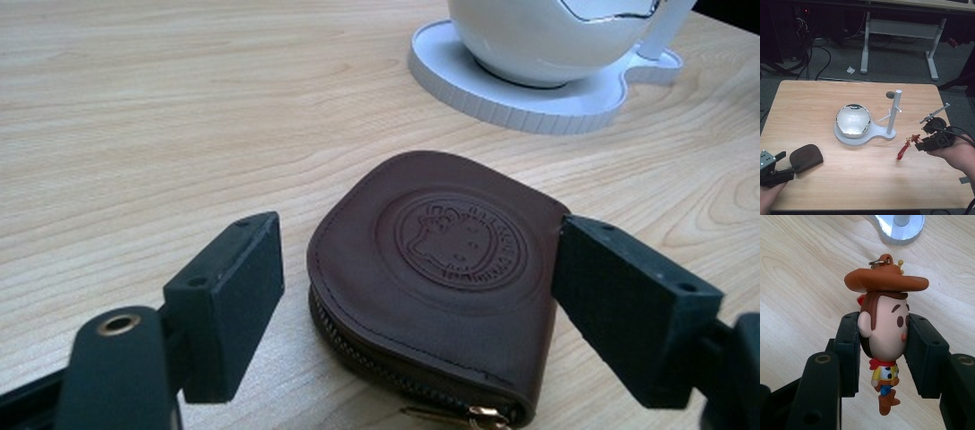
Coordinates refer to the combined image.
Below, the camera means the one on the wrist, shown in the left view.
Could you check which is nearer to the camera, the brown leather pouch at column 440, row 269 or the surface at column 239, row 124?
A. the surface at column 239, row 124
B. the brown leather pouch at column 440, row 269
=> B
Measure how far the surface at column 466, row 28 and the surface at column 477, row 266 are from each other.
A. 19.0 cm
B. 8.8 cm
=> A
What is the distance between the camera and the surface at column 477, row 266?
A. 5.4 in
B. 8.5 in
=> A
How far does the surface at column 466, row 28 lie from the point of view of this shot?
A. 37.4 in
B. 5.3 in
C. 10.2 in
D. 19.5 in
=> C
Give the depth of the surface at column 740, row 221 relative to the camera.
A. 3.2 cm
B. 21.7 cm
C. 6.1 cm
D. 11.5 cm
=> B
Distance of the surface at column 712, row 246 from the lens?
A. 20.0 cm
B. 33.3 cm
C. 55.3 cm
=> A
